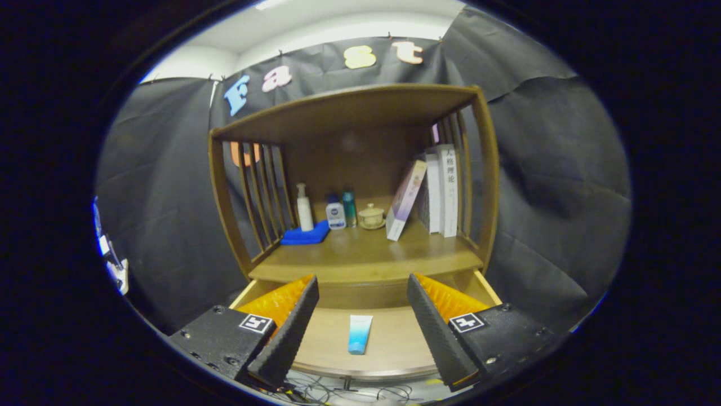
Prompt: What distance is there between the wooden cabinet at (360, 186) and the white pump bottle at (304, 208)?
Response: 18.1cm.

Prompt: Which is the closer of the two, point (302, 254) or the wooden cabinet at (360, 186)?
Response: Point (302, 254).

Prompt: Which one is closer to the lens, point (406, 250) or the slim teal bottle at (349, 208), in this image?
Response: Point (406, 250).

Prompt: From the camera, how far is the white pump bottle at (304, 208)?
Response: 51.3cm.

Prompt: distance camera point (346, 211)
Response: 53.3cm.

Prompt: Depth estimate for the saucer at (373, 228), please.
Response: 51.8cm.

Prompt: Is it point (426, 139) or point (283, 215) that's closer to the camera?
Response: Point (426, 139).

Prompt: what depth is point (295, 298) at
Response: 9.7cm.

